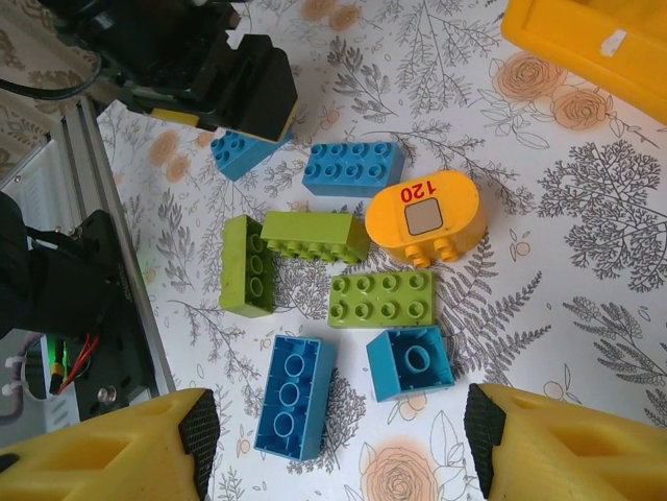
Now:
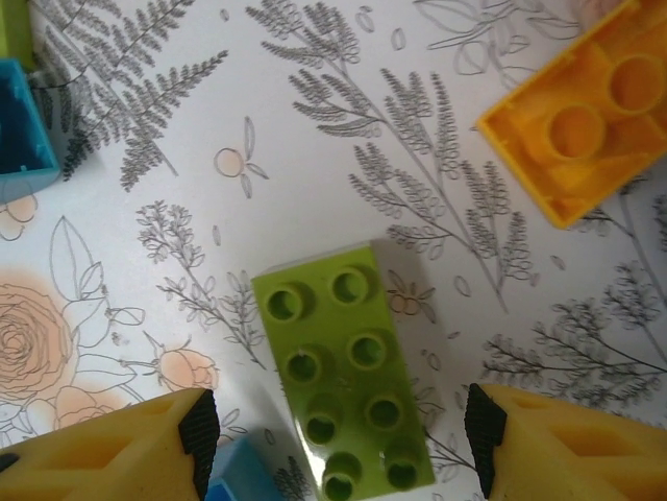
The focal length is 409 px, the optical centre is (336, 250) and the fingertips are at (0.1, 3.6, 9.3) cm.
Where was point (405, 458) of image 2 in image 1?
out of view
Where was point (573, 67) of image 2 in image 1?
out of view
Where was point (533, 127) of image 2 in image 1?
out of view
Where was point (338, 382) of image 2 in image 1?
out of view
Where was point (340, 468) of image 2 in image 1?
out of view
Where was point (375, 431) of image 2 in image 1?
out of view
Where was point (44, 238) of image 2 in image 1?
[428, 422]
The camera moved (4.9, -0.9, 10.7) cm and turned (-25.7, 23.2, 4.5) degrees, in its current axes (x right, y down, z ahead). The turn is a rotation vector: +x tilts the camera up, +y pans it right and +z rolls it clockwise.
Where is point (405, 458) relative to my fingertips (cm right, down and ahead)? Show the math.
Same point in image 1: out of view, so can't triangulate
Estimated depth ≈ 9.8 cm
Right of the camera = (x − centre x) × depth / focal length = (405 − 336) × 9.8 / 409 = 1.7 cm
Down from the camera = (y − centre y) × depth / focal length = (458 − 250) × 9.8 / 409 = 5.0 cm
Offset = (right, down, depth) − fingertips = (1.7, 5.0, 9.8) − (0.1, 3.6, 9.3) = (1.6, 1.4, 0.5) cm
Between the fingers? maybe
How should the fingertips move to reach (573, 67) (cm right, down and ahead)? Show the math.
Same point in image 1: out of view, so can't triangulate
Estimated depth ≈ 8.9 cm
Right of the camera ≈ 5.3 cm
Down from the camera ≈ -4.1 cm
Offset = (right, down, depth) − fingertips = (5.3, -4.1, 8.9) − (0.1, 3.6, 9.3) = (5.2, -7.7, -0.4) cm
Between the fingers? no
